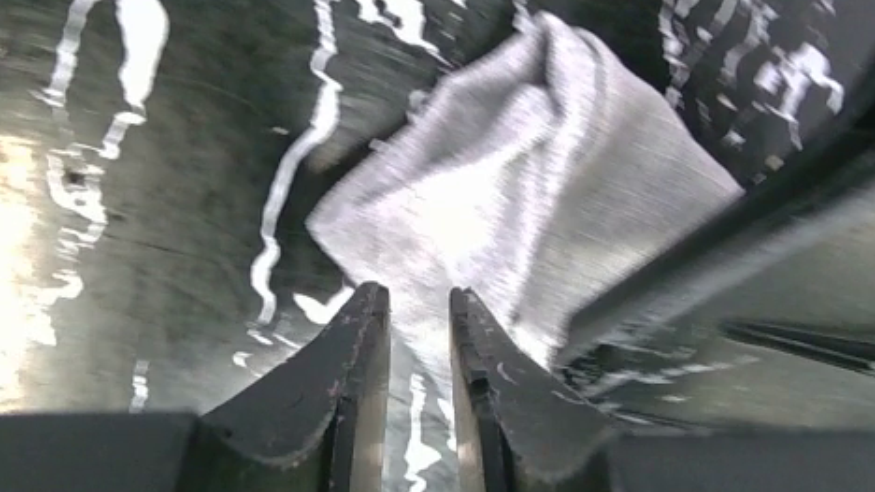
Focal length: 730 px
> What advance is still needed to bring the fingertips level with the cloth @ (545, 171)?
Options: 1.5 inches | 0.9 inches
1.5 inches
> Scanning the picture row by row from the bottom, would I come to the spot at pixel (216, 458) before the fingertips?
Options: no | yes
yes
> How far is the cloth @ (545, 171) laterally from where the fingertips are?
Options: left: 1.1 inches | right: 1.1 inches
right: 1.1 inches
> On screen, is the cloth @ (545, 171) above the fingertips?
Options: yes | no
yes
